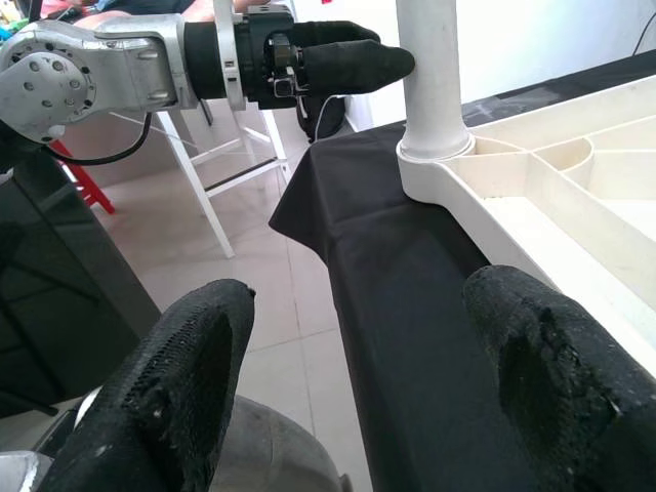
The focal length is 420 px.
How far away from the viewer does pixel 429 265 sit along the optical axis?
279mm

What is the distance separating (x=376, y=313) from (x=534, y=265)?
0.094 m

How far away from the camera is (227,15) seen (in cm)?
23.7

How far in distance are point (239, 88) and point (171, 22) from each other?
5.3 cm

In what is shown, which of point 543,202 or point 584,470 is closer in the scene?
point 584,470

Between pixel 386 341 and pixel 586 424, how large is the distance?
0.179 meters

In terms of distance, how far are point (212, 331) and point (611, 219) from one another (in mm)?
227

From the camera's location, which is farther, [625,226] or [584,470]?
[625,226]

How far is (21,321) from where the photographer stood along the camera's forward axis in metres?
0.961

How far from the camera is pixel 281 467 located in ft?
1.339

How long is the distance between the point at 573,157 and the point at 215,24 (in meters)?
0.245

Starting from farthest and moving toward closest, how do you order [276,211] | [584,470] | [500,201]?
[276,211]
[500,201]
[584,470]

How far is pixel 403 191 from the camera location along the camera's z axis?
36.3cm

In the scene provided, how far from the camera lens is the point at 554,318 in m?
0.071

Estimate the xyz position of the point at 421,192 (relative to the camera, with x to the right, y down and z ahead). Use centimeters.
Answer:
(7.4, -4.0, 32.9)

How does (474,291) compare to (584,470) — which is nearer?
(584,470)

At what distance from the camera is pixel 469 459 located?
0.174 m

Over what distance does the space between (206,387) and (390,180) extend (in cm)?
33.0

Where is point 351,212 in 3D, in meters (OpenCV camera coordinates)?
(0.019, -0.025, 0.358)

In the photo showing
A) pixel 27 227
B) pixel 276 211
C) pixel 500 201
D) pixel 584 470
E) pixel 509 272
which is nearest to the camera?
pixel 584 470

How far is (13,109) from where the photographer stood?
0.241m

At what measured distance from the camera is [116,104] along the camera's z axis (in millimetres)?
256

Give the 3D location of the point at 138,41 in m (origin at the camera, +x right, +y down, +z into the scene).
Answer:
(-0.111, -0.117, 0.240)
